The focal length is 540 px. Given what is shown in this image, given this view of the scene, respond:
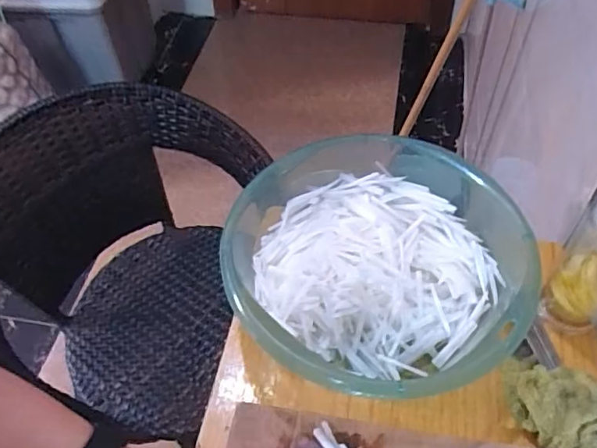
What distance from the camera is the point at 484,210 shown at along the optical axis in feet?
1.889

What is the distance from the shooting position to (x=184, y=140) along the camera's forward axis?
1014 mm

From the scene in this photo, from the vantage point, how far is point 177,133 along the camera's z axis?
1.007m

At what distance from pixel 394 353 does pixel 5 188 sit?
67.0 cm

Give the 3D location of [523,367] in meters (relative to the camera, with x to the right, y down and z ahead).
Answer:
(0.227, 0.145, 0.541)

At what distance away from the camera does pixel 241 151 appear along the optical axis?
993 millimetres

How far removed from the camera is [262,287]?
57.1cm

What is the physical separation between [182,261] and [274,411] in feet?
1.988

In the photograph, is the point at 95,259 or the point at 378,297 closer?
the point at 378,297

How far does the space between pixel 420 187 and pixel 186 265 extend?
598mm

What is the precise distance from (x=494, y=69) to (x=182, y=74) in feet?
4.078

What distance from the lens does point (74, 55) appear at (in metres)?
1.724

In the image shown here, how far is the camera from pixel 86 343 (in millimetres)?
975

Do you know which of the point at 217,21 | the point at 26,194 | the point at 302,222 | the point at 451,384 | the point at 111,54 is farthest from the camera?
the point at 217,21

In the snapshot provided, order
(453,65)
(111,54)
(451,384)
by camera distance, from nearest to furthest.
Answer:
(451,384), (111,54), (453,65)

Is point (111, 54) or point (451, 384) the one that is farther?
point (111, 54)

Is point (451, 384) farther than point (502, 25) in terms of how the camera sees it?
No

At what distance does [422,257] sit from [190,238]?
24.99 inches

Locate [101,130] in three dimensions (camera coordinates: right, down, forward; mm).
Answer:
(-343, -162, 952)

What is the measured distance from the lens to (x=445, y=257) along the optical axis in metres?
0.589

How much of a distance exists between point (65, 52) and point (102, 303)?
103.1 centimetres

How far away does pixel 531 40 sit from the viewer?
3.696 feet

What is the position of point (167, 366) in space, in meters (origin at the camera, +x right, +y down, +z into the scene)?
(-0.226, 0.246, 0.943)
